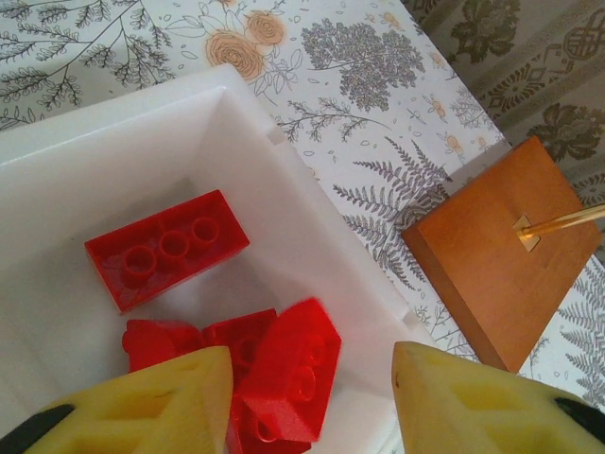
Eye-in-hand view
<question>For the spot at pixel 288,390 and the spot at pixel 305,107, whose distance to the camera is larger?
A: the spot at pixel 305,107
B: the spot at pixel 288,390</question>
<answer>A</answer>
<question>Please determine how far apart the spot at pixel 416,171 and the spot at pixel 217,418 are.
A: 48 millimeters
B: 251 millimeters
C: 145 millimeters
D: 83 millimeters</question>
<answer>B</answer>
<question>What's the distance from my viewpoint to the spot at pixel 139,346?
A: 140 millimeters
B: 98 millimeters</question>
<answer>A</answer>
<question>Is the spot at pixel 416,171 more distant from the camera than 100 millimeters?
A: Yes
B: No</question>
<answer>A</answer>
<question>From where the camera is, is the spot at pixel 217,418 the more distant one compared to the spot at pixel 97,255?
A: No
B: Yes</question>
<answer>A</answer>
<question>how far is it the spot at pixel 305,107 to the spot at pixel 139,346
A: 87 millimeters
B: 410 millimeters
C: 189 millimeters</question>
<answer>C</answer>
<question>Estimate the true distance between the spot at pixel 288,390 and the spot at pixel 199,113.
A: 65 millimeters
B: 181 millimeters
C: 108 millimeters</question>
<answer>C</answer>
